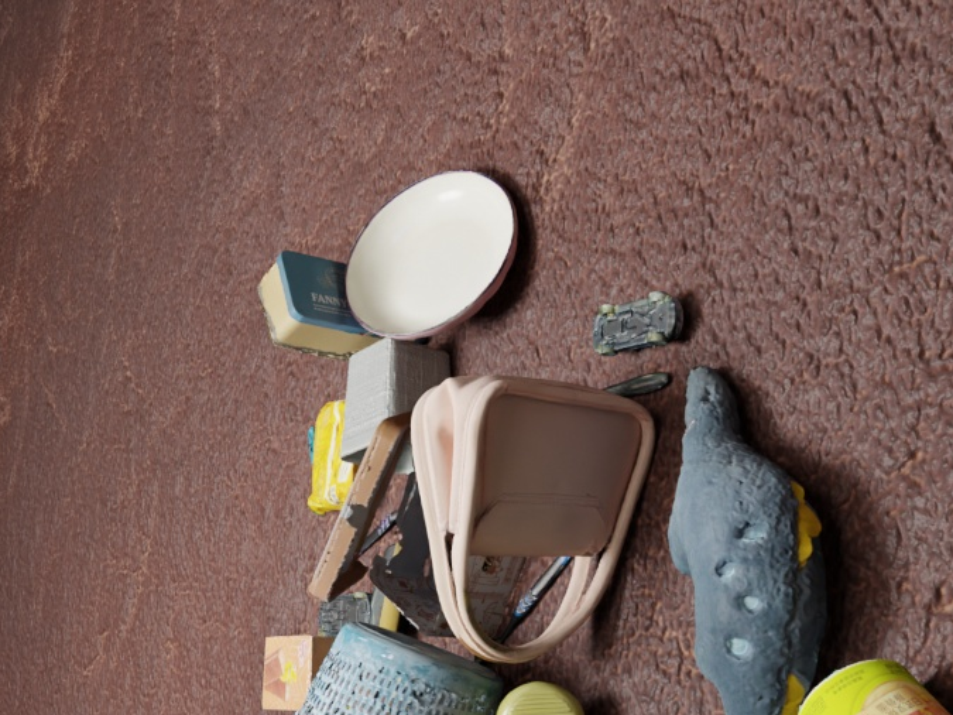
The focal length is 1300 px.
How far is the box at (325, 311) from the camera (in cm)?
133.1
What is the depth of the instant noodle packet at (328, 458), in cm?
141.8
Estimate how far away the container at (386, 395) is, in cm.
130.8
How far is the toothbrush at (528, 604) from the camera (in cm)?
116.3
